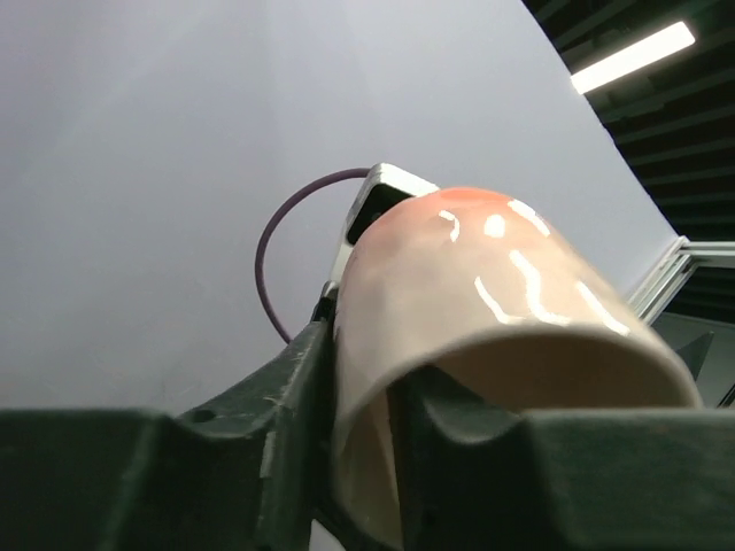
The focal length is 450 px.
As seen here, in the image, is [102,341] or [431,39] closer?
[102,341]

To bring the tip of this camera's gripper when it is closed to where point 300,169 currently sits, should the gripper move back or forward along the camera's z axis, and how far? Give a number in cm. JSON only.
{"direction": "forward", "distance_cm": 46.4}

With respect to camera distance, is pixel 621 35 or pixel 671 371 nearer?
pixel 671 371

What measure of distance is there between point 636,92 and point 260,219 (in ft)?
9.658

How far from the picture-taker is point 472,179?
0.670 m

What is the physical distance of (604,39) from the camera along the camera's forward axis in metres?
2.686

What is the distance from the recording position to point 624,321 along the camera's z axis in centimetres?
9.3

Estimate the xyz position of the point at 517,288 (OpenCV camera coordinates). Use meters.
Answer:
(0.034, 0.002, 0.098)

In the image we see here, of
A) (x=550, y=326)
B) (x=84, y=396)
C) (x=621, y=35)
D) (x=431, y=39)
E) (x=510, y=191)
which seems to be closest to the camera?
(x=550, y=326)

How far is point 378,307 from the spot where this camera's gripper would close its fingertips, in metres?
0.037

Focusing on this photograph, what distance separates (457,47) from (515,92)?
11.1cm

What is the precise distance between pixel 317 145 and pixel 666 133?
287.9 cm

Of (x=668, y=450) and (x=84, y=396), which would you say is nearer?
(x=668, y=450)

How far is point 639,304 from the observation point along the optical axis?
785mm

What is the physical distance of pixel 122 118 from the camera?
0.584m

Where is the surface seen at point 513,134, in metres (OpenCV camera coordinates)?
(0.235, -0.218, 0.681)

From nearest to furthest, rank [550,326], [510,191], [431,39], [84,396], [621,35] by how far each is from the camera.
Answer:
[550,326], [84,396], [431,39], [510,191], [621,35]

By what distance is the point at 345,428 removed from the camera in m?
0.108

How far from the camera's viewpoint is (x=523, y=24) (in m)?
0.672

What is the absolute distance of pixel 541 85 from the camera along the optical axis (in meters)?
0.687

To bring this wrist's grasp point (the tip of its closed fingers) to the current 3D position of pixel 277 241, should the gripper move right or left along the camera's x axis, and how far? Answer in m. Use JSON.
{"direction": "left", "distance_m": 0.108}

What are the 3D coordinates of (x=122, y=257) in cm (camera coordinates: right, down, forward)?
(-31.4, -2.8, 59.2)

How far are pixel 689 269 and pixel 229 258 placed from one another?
0.798 metres

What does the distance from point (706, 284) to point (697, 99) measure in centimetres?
127.2

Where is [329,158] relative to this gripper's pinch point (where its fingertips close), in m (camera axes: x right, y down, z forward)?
(-0.040, -0.184, 0.471)

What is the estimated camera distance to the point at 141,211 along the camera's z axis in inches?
23.37

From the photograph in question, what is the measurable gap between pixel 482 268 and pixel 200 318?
57.1 cm
